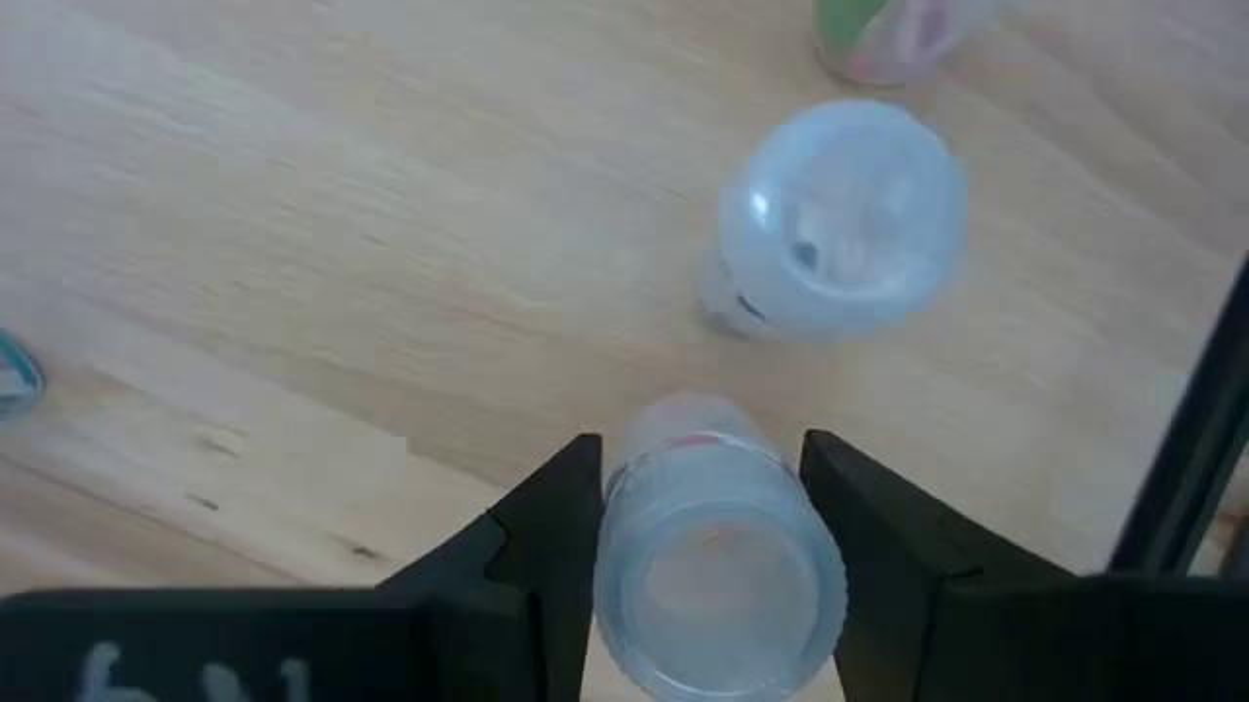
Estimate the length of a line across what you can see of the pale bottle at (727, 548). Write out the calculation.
True size ≈ 3.0 cm
Edges: (598, 548), (838, 548)
Apparent size = 838 - 598 = 240 px
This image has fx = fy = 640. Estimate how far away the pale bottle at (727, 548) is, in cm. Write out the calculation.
Distance = focal length * true size / apparent size = 640 * 3.0 / 240 = 8.0 cm
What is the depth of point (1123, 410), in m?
0.145
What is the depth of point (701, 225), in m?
0.144
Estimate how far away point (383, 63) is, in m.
0.144
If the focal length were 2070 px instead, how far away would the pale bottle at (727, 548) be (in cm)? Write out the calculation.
Distance = focal length * true size / apparent size = 2070 * 3.0 / 240 = 25.9 cm
